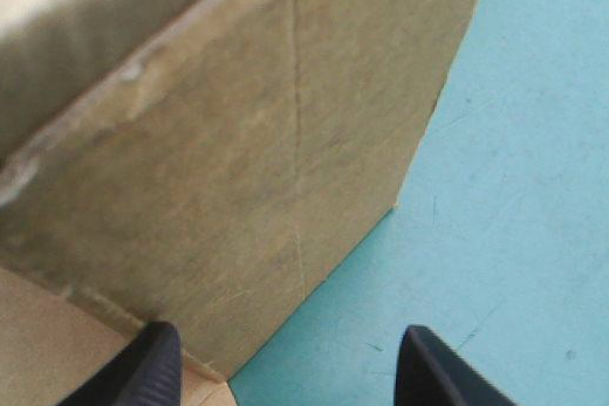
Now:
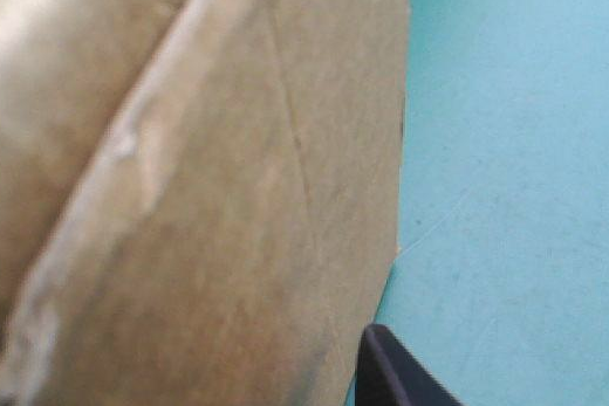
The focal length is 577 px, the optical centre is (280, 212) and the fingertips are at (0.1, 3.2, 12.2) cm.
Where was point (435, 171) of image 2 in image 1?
[490, 58]
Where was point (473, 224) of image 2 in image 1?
[517, 110]
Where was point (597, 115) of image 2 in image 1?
out of view
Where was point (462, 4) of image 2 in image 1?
out of view
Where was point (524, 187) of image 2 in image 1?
[569, 85]
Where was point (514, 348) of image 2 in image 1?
[533, 218]
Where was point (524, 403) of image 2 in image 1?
[534, 263]
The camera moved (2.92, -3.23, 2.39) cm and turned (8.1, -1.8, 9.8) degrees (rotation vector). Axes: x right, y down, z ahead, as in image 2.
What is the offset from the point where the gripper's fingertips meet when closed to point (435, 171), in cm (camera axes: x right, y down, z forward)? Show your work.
Same point in image 1: (490, 58)
Lens distortion: small
Corrected for the turn = (490, 58) rotated by (-8.1, 1.8, -9.8) degrees = (482, 107)
Disparity in y = 107 - 171 = -64 px
Pixels from centre = 107 - 212 = -105 px
Depth = (focal length · move down - pixels from centre · move ahead) / disparity = (577 · (-3.23) - (-105) · 2.39) / (-64) = (-1863.71 - (-250.95)) / (-64) = -1612.76 / (-64) = 25.2 cm
Right of the camera = (x - centre x) · depth / focal length = (435 - 280) · 25.2 / 577 = 6.8 cm
Down from the camera = (y - centre y) · depth / focal length = (171 - 212) · 25.2 / 577 = -1.8 cm
Offset = (right, down, depth) - fingertips = (6.8, -1.8, 25.2) - (0.1, 3.2, 12.2) = (6.7, -5.0, 13.0) cm
Would closing now pinch that exact spot? no
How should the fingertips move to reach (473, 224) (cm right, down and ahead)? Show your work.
Same point in image 1: (517, 110)
Lens distortion: small
Corrected for the turn = (517, 110) rotated by (-8.1, 1.8, -9.8) degrees = (520, 152)
Disparity in y = 152 - 224 = -72 px
Pixels from centre = 152 - 212 = -60 px
Depth = (focal length · move down - pixels from centre · move ahead) / disparity = (577 · (-3.23) - (-60) · 2.39) / (-72) = (-1863.71 - (-143.4)) / (-72) = -1720.31 / (-72) = 23.9 cm
Right of the camera = (x - centre x) · depth / focal length = (473 - 280) · 23.9 / 577 = 8.0 cm
Down from the camera = (y - centre y) · depth / focal length = (224 - 212) · 23.9 / 577 = 0.5 cm
Offset = (right, down, depth) - fingertips = (8.0, 0.5, 23.9) - (0.1, 3.2, 12.2) = (7.9, -2.7, 11.7) cm
Would closing now pinch that exact spot? no
